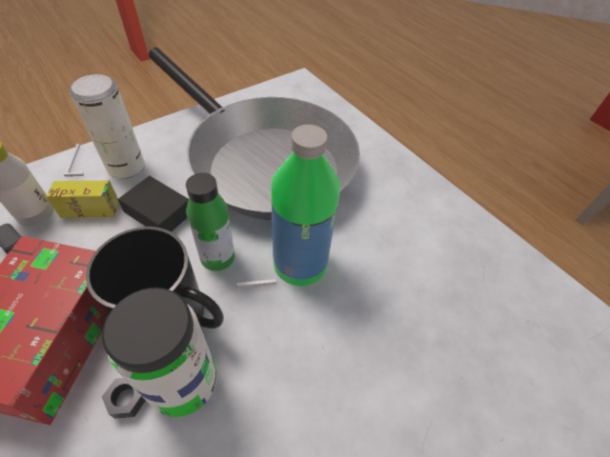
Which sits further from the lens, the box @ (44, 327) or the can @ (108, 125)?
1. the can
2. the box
1
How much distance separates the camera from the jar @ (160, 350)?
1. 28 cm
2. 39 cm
1
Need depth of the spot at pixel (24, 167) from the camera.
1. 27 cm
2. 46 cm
2
